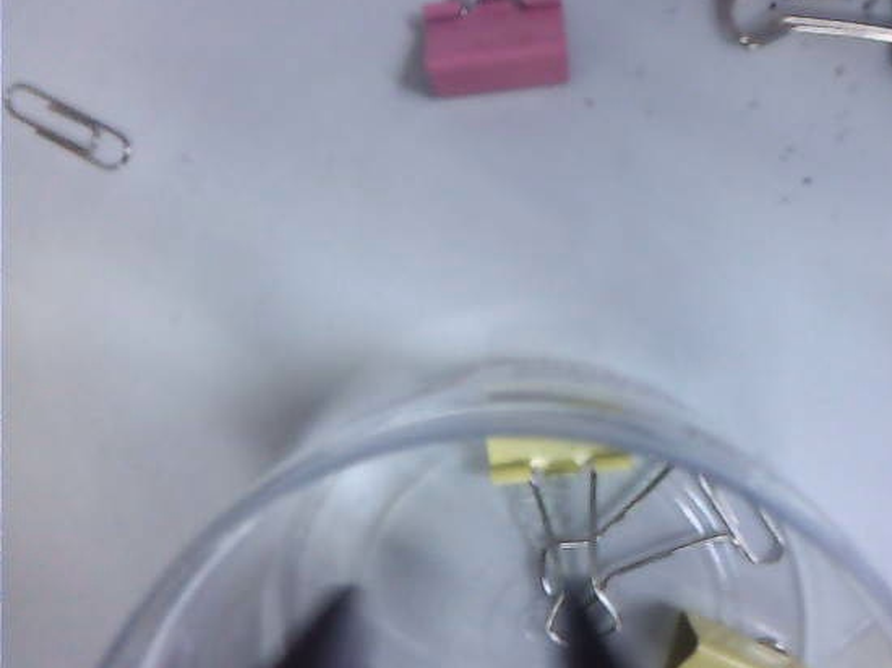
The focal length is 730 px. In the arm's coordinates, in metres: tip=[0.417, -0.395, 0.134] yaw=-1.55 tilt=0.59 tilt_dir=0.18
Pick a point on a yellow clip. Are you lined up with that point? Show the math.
Yellow clip: at (557, 462)
Spot straight below the gripper: (506, 528)
Error right in the picture ≈ 0.009 m
Error up in the picture ≈ 0.013 m
Picture right, in the arm's axes = (cos(yaw), sin(yaw)) = (cos(-1.55), sin(-1.55)) = (0.021, -1.000)
Picture up, in the arm's axes = (-sin(yaw), cos(yaw)) = (1.000, 0.021)
Move = error right × picture right + error up × picture up = 0.009 × (0.021, -1.000) + 0.013 × (1.000, 0.021) = (0.013, -0.009) m
New position = tip + move = (0.417, -0.395) + (0.013, -0.009) = (0.430, -0.404) m
Distance to move = √(0.013² + (-0.009)²) = 0.016 m
Lined up (within 0.02 m)? 0.016 < 0.02, so yes
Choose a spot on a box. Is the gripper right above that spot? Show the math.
Box: at (407, 453)
Spot straight below the gripper: (506, 528)
Error right in the picture ≈ -0.019 m
Error up in the picture ≈ 0.013 m
Picture right, in the arm's axes = (cos(yaw), sin(yaw)) = (cos(-1.55), sin(-1.55)) = (0.021, -1.000)
Picture up, in the arm's axes = (-sin(yaw), cos(yaw)) = (1.000, 0.021)
Move = error right × picture right + error up × picture up = -0.019 × (0.021, -1.000) + 0.013 × (1.000, 0.021) = (0.013, 0.019) m
New position = tip + move = (0.417, -0.395) + (0.013, 0.019) = (0.430, -0.376) m
Distance to move = √(0.013² + 0.019²) = 0.023 m
Lined up (within 0.02 m)? 0.023 ≥ 0.02, so no
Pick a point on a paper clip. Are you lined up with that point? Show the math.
Paper clip: at (68, 127)
Spot straight below the gripper: (506, 528)
Error right in the picture ≈ -0.086 m
Error up in the picture ≈ 0.074 m
Picture right, in the arm's axes = (cos(yaw), sin(yaw)) = (cos(-1.55), sin(-1.55)) = (0.021, -1.000)
Picture up, in the arm's axes = (-sin(yaw), cos(yaw)) = (1.000, 0.021)
Move = error right × picture right + error up × picture up = -0.086 × (0.021, -1.000) + 0.074 × (1.000, 0.021) = (0.072, 0.088) m
New position = tip + move = (0.417, -0.395) + (0.072, 0.088) = (0.489, -0.307) m
Distance to move = √(0.072² + 0.088²) = 0.114 m
Lined up (within 0.02 m)? 0.114 ≥ 0.02, so no
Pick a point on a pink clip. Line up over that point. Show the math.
Pink clip: at (493, 47)
Spot straight below the gripper: (506, 528)
Error right in the picture ≈ -0.002 m
Error up in the picture ≈ 0.085 m
Picture right, in the arm's axes = (cos(yaw), sin(yaw)) = (cos(-1.55), sin(-1.55)) = (0.021, -1.000)
Picture up, in the arm's axes = (-sin(yaw), cos(yaw)) = (1.000, 0.021)
Move = error right × picture right + error up × picture up = -0.002 × (0.021, -1.000) + 0.085 × (1.000, 0.021) = (0.085, 0.004) m
New position = tip + move = (0.417, -0.395) + (0.085, 0.004) = (0.502, -0.391) m
Distance to move = √(0.085² + 0.004²) = 0.085 m
Already lined up (within 0.02 m)? 0.085 ≥ 0.02, so no
